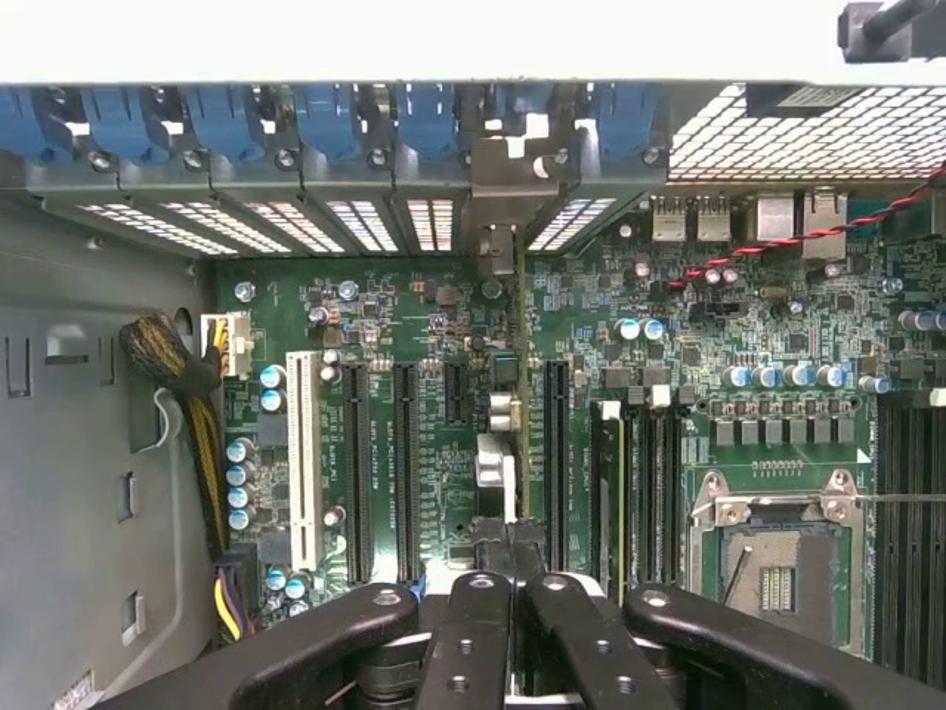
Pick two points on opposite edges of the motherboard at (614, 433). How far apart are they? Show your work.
Actual size ≈ 29.6 cm
Endpoints: (228, 438), (935, 430)
Size in pixels = sqrt((935 - 228)^2 + (438 - 430)^2) = 707 px
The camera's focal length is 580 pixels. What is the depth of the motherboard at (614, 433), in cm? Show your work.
Distance from the camera = focal length * actual size / size in pixels = 580 * 29.6 / 707 = 24.3 cm
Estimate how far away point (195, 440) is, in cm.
21.9
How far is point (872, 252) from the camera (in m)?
0.244
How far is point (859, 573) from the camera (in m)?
0.248
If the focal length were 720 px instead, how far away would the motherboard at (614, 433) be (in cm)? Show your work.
Distance from the camera = focal length * actual size / size in pixels = 720 * 29.6 / 707 = 30.1 cm
